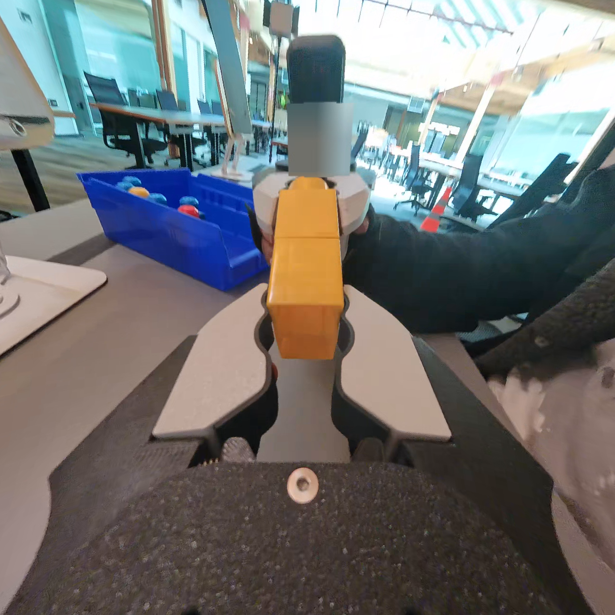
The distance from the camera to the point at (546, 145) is 4.57 metres.
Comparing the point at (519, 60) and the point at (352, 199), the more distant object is the point at (519, 60).
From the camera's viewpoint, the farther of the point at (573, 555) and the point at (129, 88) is the point at (129, 88).
